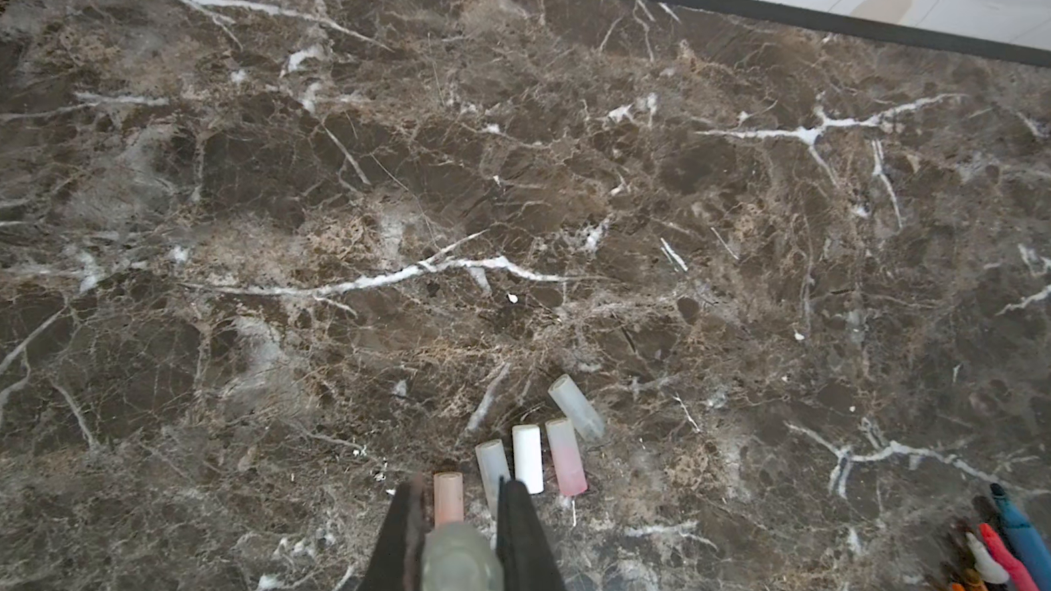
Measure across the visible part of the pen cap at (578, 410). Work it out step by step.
True size ≈ 4.2 cm
Edge pixels: (556, 380), (601, 441)
Apparent size = √((601 - 556)² + (441 - 380)²) = 76 px
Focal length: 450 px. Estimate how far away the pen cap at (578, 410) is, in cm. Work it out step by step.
Distance from the camera = focal length × true size / apparent size = 450 × 4.2 / 76 = 24.9 cm
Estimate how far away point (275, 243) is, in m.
0.254
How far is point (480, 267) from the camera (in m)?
0.275
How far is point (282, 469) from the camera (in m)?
0.231
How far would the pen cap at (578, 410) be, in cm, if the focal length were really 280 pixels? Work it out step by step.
Distance from the camera = focal length × true size / apparent size = 280 × 4.2 / 76 = 15.5 cm
